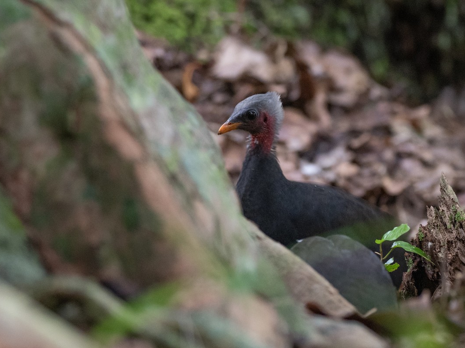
Say the depth of the small plant sprout at (x=396, y=245). Use centimeters. Answer in a sentence. Answer: The distance between the lens and the small plant sprout at (x=396, y=245) is 76.7 cm.
Figure out whether the green leaf at (x=410, y=248) or the dark bird at (x=311, y=212) is nearer the camera. Answer in a sentence. Answer: Of the dark bird at (x=311, y=212) and the green leaf at (x=410, y=248), the one in front from the camera's view is the green leaf.
Which one's nearer, pixel (x=276, y=217) or pixel (x=5, y=237)? Answer in a sentence. Answer: Of pixel (x=276, y=217) and pixel (x=5, y=237), the shallower in depth is pixel (x=5, y=237).
Distance between the small plant sprout at (x=396, y=245) and pixel (x=5, y=237) please
Use centimeters. Answer in a sentence. Answer: The small plant sprout at (x=396, y=245) and pixel (x=5, y=237) are 34.8 cm apart.
